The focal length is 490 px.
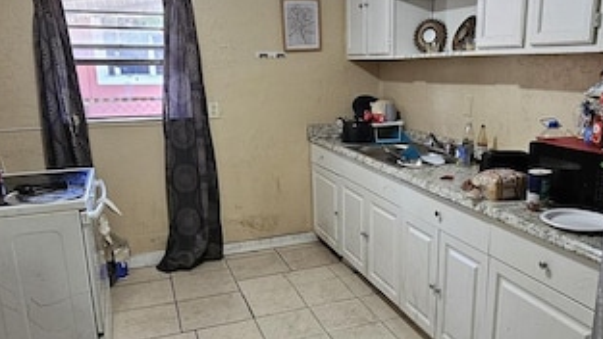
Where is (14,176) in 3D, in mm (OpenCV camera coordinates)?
(-1474, 46, 2705)

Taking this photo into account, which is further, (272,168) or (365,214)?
(272,168)

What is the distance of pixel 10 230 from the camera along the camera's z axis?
2.13m

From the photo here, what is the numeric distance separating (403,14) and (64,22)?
2.10 m

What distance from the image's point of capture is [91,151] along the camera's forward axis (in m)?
3.44

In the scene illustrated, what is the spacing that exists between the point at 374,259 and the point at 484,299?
1.07m

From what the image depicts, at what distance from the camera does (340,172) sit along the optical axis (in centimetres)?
337

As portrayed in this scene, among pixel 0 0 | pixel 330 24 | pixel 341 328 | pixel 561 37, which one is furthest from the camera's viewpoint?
pixel 330 24

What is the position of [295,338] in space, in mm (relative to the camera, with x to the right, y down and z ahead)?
(-19, 919, 2601)

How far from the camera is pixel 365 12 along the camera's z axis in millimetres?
3455

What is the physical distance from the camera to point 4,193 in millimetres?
2325

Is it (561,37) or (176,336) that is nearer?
(561,37)

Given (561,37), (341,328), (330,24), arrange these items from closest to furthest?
(561,37) → (341,328) → (330,24)

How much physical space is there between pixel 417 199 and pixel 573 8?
3.54 ft

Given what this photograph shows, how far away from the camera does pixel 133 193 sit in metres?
3.58

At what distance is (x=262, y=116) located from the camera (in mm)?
3760

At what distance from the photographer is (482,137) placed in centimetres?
275

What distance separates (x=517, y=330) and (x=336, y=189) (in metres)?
1.87

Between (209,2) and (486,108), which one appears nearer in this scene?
(486,108)

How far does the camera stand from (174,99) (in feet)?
11.4

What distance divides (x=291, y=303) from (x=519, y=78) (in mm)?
1859

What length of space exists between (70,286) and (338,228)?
71.0 inches

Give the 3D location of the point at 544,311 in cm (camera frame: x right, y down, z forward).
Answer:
(85, 50, 160)
